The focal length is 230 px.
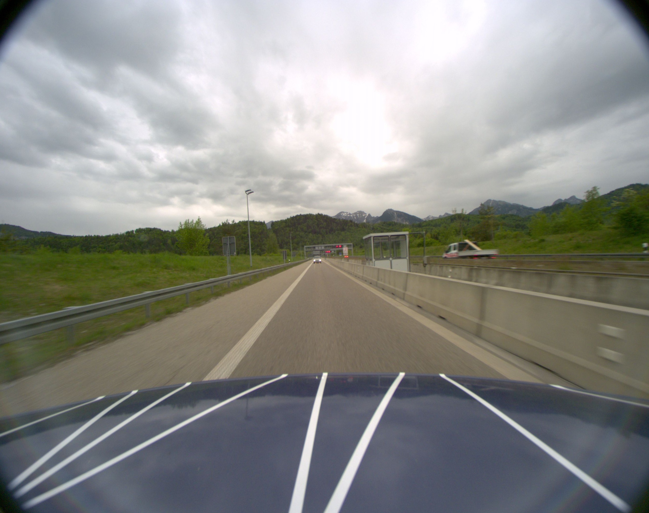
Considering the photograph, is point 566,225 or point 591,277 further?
point 566,225

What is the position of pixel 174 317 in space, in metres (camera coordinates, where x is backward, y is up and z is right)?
(-6.78, -1.74, -4.52)

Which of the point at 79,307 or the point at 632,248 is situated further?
the point at 632,248

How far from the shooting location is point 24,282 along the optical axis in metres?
8.83

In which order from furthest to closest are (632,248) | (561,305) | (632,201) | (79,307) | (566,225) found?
(566,225) > (632,201) > (632,248) > (79,307) > (561,305)

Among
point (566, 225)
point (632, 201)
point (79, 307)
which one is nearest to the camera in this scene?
point (79, 307)

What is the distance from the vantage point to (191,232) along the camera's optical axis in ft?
115

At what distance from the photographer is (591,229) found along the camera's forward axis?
97.4 ft

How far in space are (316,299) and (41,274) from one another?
12.2m

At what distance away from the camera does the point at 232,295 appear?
10.9 m

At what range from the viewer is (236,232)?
137ft

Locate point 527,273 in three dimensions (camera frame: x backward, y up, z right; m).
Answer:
(-7.38, -0.48, 6.55)

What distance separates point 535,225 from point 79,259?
54.4 metres

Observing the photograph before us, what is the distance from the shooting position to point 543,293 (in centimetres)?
674

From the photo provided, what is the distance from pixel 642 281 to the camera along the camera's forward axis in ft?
17.0

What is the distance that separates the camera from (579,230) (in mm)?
26589

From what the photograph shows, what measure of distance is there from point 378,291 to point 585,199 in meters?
40.4

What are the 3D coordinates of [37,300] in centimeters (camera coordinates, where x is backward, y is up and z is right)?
(-770, -139, -975)

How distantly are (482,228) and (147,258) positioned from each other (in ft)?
175

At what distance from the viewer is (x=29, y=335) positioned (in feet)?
11.8

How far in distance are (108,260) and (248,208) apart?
59.2ft

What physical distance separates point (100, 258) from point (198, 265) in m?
7.05
